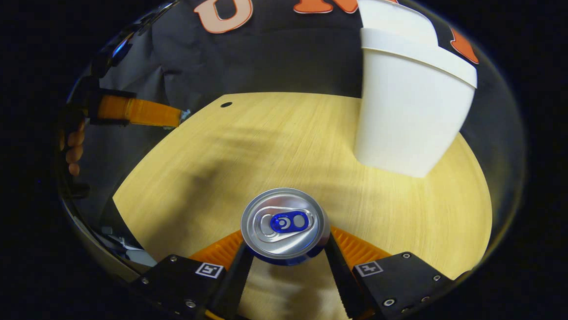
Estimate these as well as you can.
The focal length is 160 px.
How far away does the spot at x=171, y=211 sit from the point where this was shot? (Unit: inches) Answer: 10.1 inches.
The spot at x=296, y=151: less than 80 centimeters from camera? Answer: Yes.
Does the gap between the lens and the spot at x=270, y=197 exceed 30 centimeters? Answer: No.
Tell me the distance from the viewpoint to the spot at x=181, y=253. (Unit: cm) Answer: 18.5 centimeters.
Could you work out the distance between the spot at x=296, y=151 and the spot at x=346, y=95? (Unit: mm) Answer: 365 millimeters.
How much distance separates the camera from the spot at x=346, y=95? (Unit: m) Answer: 0.500 meters.
